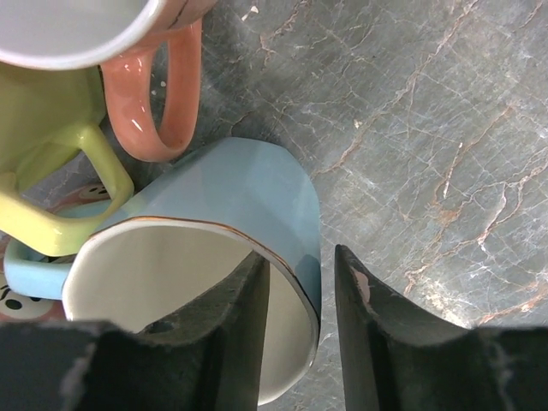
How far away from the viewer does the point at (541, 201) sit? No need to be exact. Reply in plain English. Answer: Relative to the camera, the point at (541, 201) sits at a depth of 20cm.
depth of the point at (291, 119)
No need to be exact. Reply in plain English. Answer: The point at (291, 119) sits 20cm from the camera.
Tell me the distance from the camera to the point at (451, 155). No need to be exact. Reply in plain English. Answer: The point at (451, 155) sits 19cm from the camera.
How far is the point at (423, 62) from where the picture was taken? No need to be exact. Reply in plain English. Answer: The distance from the camera to the point at (423, 62) is 17cm.
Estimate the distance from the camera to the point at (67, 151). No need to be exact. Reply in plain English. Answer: The camera is separated from the point at (67, 151) by 16cm.
